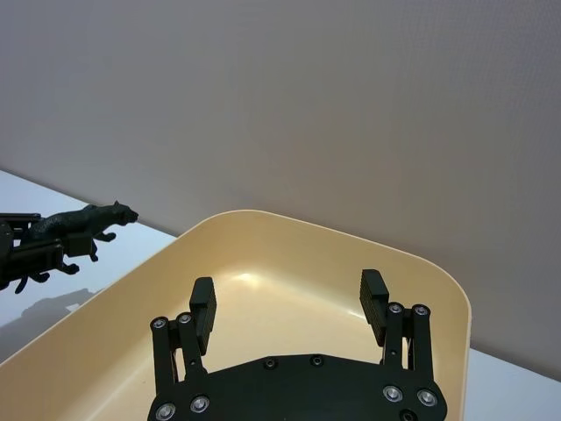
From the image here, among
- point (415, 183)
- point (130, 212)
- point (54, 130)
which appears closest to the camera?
point (415, 183)

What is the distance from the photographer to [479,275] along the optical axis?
0.273m

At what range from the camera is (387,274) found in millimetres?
302

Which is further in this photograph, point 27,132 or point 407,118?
point 27,132

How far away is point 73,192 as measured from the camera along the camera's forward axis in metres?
0.571

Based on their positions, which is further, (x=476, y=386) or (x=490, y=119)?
(x=476, y=386)

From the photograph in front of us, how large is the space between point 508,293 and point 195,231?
0.273 metres

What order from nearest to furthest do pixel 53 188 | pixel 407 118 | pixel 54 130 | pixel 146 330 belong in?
pixel 407 118 → pixel 146 330 → pixel 54 130 → pixel 53 188

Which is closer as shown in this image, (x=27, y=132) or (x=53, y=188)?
(x=27, y=132)

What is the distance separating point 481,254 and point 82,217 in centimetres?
32.8

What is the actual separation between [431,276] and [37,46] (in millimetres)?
516

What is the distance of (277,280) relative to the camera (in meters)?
0.369

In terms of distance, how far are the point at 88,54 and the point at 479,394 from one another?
50.1 cm

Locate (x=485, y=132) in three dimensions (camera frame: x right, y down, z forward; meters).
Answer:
(0.134, -0.051, 0.223)

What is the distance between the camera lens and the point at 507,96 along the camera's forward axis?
0.679 ft

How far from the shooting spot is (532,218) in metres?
0.233

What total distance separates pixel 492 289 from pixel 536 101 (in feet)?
0.486

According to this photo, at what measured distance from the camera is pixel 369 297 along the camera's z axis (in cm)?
15.9

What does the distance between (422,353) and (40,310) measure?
15.41 inches

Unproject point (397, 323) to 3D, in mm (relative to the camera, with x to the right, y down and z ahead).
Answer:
(50, 47, 145)

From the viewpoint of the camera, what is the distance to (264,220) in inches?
13.75

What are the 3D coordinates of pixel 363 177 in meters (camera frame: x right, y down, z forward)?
(0.070, -0.027, 0.285)

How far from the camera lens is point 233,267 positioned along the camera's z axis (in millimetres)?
377
